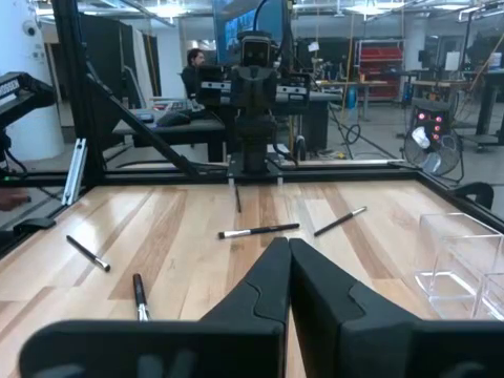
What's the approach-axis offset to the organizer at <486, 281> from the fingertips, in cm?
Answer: Roughly 22.7 cm
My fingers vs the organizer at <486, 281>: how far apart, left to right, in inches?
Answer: 9.9 in to the right
